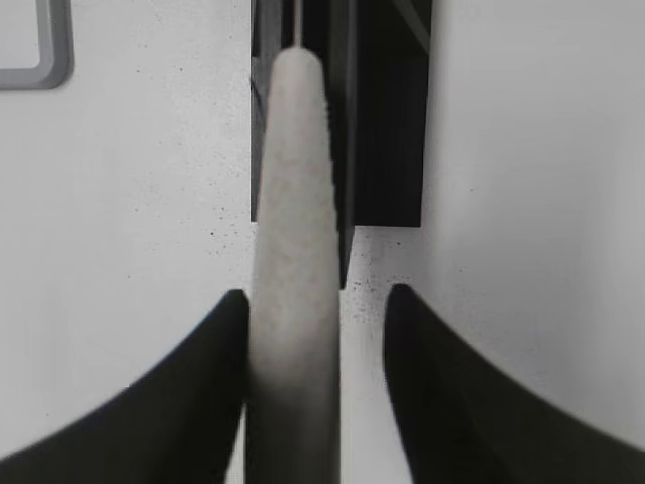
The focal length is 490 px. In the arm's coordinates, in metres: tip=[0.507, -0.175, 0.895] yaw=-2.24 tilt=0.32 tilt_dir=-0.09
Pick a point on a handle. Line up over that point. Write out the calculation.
Handle: pixel (294, 253)
Going straight down, the gripper lands at: (319, 327)
Gap right in the image ≈ 0.001 m
Gap up in the image ≈ 0.025 m
Image right, in the arm's axes = (cos(yaw), sin(yaw)) = (cos(-2.24), sin(-2.24)) = (-0.620, -0.784)
Image up, in the arm's axes = (-sin(yaw), cos(yaw)) = (0.784, -0.620)
Move = gap right × image right + gap up × image up = 0.001 × (-0.620, -0.784) + 0.025 × (0.784, -0.620) = (0.019, -0.016) m
Goal = tip + move = (0.507, -0.175) + (0.019, -0.016) = (0.526, -0.191) m
Distance to move = √(0.019² + (-0.016)²) = 0.025 m
Lined up already (within 0.02 m)? 0.025 ≥ 0.02, so no
